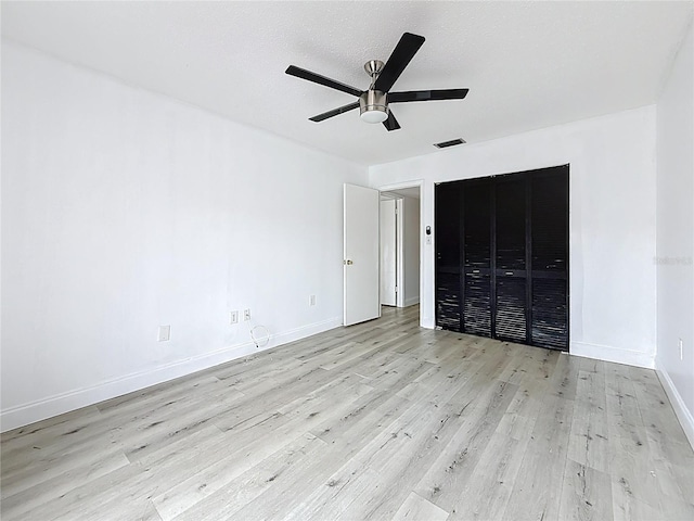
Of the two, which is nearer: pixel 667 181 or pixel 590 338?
pixel 667 181

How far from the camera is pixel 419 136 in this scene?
143 inches

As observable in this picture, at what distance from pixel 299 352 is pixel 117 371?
1625 millimetres

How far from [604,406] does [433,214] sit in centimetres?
276

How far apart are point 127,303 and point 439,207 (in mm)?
3654

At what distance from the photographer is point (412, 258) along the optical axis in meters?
6.16

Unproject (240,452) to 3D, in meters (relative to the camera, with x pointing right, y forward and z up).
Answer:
(-0.60, 1.78, -1.08)

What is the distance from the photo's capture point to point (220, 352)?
3.12 m

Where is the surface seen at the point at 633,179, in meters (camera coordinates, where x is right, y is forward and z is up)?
(2.73, 2.98, 0.77)

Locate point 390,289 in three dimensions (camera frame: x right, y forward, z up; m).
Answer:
(0.86, 6.13, -0.56)

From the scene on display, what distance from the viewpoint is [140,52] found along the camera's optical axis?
6.86ft

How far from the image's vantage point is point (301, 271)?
13.0 ft

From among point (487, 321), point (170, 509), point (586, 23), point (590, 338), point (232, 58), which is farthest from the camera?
point (487, 321)

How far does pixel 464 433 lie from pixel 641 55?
9.02 feet

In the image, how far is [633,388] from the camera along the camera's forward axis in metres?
2.54

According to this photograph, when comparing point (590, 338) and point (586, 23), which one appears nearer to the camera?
point (586, 23)

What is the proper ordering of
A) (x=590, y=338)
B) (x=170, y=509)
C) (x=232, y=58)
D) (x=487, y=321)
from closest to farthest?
(x=170, y=509) → (x=232, y=58) → (x=590, y=338) → (x=487, y=321)

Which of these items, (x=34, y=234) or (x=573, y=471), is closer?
(x=573, y=471)

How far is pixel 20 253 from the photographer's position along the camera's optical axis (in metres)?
2.02

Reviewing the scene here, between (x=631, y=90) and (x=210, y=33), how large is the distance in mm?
3255

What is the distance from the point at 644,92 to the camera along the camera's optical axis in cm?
264

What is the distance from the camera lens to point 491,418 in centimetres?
210

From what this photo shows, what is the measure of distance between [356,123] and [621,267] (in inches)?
118
